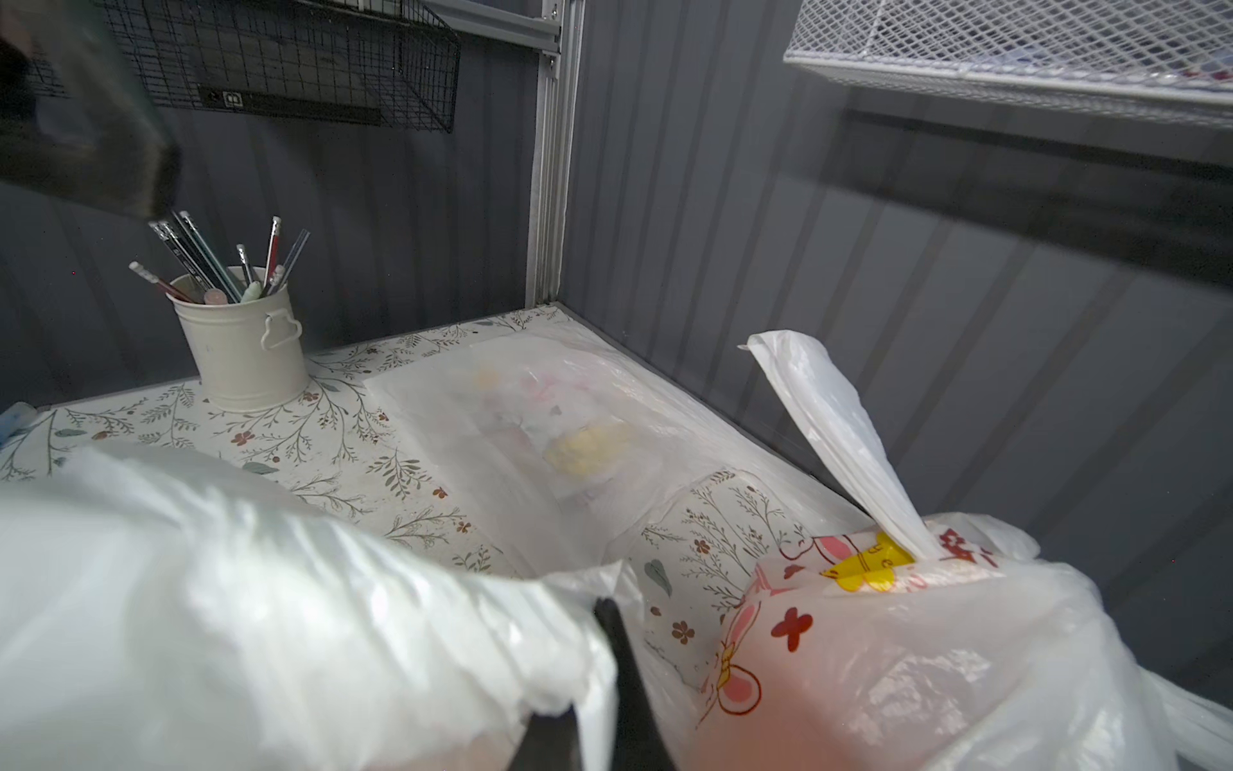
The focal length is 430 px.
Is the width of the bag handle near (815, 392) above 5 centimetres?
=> nope
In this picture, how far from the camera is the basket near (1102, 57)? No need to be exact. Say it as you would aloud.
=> twenty-two centimetres
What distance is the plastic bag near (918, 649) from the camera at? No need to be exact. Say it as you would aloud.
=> nineteen centimetres
